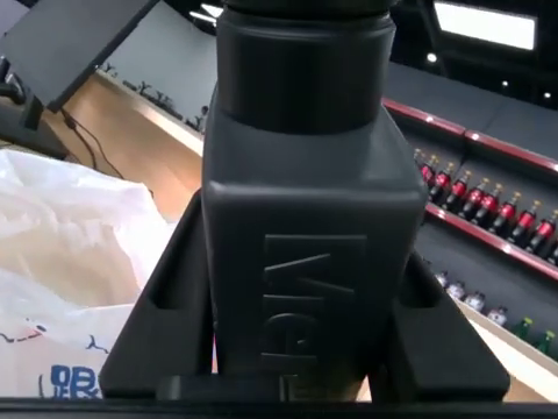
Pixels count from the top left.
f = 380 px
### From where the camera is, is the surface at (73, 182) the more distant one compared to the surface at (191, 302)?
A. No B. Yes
B

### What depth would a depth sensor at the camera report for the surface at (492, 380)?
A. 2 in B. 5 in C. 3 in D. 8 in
C

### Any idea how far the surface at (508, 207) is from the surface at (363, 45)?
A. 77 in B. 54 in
A

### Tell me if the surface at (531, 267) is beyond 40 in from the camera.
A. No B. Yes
B

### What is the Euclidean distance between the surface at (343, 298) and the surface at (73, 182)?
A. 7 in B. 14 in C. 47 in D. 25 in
B

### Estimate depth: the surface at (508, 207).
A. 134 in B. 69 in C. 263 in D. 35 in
B

